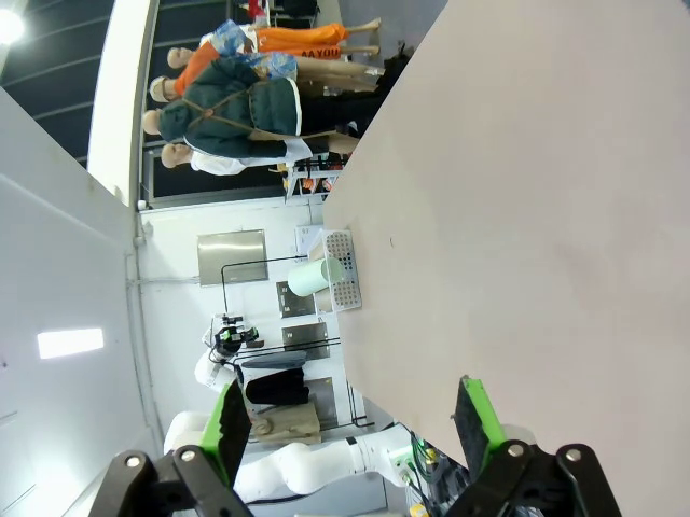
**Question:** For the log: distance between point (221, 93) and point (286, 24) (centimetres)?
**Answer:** About 328.6 centimetres apart.

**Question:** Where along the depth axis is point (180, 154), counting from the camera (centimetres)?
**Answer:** Looks like 232.3 centimetres.

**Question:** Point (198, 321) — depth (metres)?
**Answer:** It's roughly 3.970 metres from the lens.

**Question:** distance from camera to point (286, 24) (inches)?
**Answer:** It's roughly 169.5 inches from the lens.

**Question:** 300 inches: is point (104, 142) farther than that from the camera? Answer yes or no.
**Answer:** No

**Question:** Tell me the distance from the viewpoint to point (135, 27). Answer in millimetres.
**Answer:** Depth: 3839 millimetres.

